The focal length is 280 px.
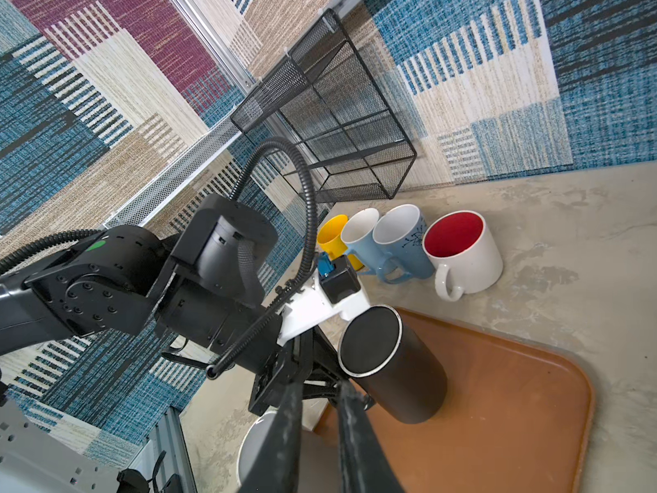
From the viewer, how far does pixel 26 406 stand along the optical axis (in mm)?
558

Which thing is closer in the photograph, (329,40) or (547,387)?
(547,387)

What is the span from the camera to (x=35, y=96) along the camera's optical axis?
1.772ft

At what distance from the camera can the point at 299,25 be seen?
55.1 cm

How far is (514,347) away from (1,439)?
0.565m

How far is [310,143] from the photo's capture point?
31.79 inches

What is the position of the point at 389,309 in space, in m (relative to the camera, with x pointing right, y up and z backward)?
(0.062, -0.060, -0.285)

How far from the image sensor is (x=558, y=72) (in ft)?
1.280

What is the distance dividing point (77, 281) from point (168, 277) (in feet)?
0.206

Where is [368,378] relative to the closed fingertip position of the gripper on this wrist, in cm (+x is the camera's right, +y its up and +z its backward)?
(4.1, -6.5, -16.7)

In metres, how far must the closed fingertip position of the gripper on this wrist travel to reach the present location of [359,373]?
0.186

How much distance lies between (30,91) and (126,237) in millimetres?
598

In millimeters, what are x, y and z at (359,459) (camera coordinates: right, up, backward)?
(7, -45, -64)

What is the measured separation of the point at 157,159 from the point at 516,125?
30.22 inches

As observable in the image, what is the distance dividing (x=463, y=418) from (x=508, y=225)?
0.280 m

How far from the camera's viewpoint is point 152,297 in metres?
0.218

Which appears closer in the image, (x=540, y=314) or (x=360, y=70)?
(x=540, y=314)

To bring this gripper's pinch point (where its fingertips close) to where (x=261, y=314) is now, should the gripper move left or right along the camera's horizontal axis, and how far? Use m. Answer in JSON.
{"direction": "left", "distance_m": 0.057}

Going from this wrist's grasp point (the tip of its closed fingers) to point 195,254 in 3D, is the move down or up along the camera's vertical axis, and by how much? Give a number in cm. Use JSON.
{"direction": "up", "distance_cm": 4.4}

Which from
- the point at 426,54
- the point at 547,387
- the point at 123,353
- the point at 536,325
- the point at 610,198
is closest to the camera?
the point at 547,387

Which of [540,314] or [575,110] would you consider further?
[575,110]

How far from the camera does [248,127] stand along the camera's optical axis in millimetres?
655

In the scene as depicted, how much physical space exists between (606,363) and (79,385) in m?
0.911

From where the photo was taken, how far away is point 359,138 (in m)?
0.692

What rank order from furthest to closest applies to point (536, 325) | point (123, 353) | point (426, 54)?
1. point (123, 353)
2. point (426, 54)
3. point (536, 325)

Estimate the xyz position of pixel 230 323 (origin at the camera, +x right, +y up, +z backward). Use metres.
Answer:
(-0.088, -0.065, -0.247)

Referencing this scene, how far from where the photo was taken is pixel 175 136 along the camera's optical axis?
0.695 m
